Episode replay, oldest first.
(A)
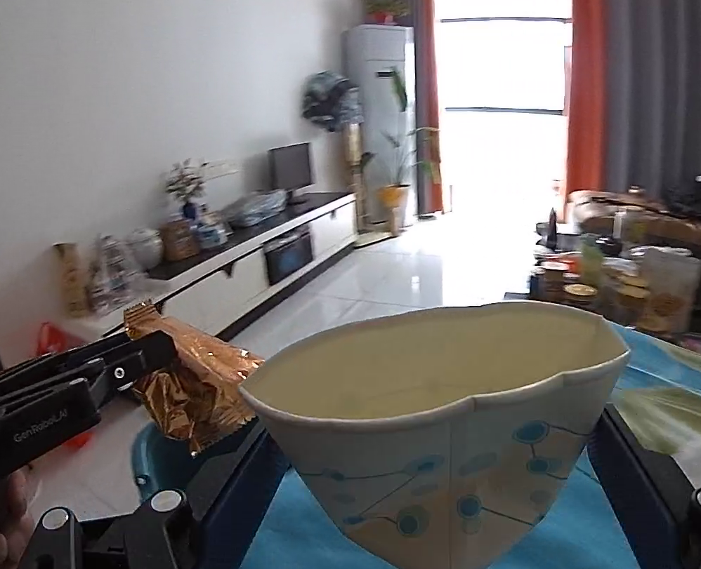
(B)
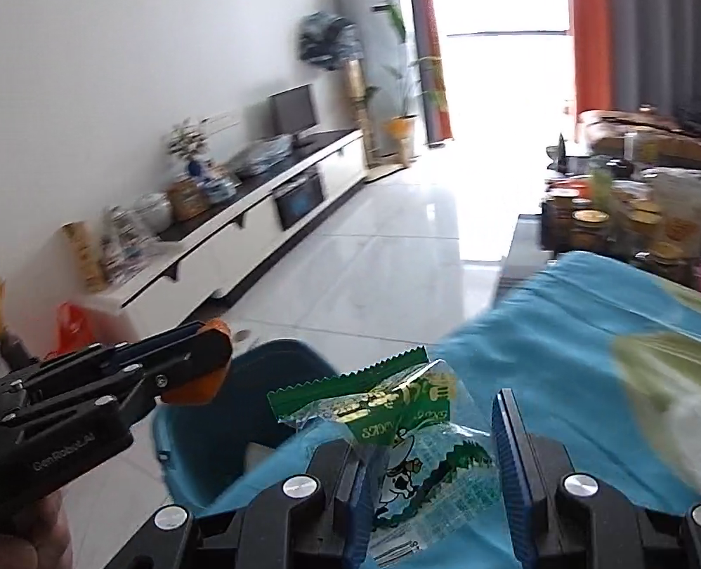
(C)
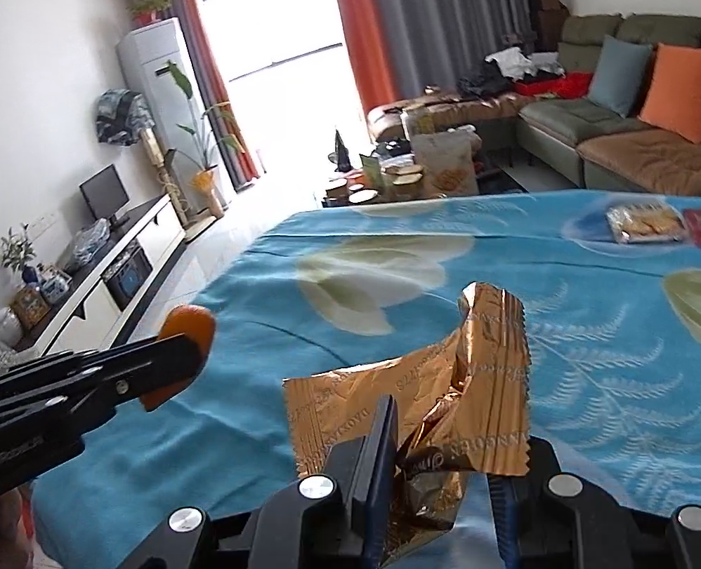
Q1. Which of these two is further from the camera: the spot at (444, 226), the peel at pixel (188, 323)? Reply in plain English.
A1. Depth comparison of the spot at (444, 226) and the peel at pixel (188, 323): the farther is the spot at (444, 226).

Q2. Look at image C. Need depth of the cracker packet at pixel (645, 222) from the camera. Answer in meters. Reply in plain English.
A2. The z-distance from the camera to the cracker packet at pixel (645, 222) is 0.291 m.

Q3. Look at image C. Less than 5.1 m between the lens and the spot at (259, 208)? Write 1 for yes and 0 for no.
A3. 1

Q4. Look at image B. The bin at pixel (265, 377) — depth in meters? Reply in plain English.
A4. Seen from the camera, the bin at pixel (265, 377) lies at a depth of 0.484 m.

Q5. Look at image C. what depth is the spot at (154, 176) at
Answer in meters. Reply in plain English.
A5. Measured from the camera, the spot at (154, 176) is 3.214 m away.

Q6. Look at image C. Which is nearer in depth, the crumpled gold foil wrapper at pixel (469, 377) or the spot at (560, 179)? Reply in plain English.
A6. Of the crumpled gold foil wrapper at pixel (469, 377) and the spot at (560, 179), the lower depth value goes to the crumpled gold foil wrapper at pixel (469, 377).

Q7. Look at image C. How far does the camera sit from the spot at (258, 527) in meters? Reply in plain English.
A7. Looking through the camera, the spot at (258, 527) is about 0.066 m away.

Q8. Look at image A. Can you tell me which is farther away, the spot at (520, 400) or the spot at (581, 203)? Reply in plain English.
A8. Between the spot at (520, 400) and the spot at (581, 203), the greater distance from the camera belongs to the spot at (581, 203).

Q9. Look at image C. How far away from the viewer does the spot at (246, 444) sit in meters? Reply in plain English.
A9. The spot at (246, 444) sits 0.242 m from the camera.

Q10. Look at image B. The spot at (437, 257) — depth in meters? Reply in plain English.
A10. Looking through the camera, the spot at (437, 257) is about 1.996 m away.

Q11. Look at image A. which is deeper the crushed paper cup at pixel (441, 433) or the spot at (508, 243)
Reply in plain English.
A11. Of the pair the crushed paper cup at pixel (441, 433) and the spot at (508, 243), the one farther out is the spot at (508, 243).

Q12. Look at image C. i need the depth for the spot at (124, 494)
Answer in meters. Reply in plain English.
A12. The camera sees the spot at (124, 494) at a depth of 0.232 m.

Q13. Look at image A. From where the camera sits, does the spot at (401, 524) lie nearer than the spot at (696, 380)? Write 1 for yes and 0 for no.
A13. 1

